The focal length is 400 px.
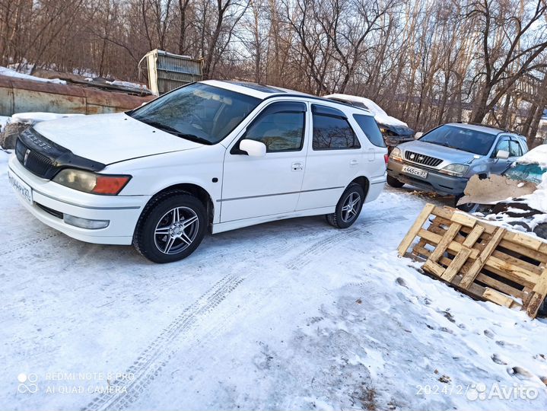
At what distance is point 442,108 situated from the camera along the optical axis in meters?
24.0

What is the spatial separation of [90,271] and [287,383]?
2.01m

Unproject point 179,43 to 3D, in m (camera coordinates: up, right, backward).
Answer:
(6.93, -3.99, -17.08)

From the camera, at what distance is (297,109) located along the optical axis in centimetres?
482

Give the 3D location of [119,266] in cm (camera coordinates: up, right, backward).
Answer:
(-56, -143, -371)

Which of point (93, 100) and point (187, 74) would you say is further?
point (187, 74)

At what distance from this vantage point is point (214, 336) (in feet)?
9.80

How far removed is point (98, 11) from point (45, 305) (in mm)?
20753

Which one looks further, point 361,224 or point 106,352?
point 361,224

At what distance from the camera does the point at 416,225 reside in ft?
17.2

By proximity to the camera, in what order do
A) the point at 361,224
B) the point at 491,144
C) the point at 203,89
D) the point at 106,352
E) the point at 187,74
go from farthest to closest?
the point at 187,74 > the point at 491,144 > the point at 361,224 > the point at 203,89 > the point at 106,352

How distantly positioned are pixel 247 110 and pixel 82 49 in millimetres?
19196

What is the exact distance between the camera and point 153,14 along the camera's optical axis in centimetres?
1827

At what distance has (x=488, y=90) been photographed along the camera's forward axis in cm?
2038

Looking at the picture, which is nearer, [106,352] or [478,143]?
[106,352]

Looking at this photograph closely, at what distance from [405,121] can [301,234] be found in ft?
70.3

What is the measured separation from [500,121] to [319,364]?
90.1 ft

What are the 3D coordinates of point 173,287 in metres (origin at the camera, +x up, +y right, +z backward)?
(-0.72, -0.88, -3.53)

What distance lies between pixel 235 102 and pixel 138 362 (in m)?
2.95

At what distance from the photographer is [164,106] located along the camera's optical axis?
4.76 m

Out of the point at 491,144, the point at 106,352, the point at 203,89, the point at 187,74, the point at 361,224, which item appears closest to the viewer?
the point at 106,352

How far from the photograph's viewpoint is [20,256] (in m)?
3.54

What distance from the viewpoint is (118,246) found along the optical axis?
13.3ft
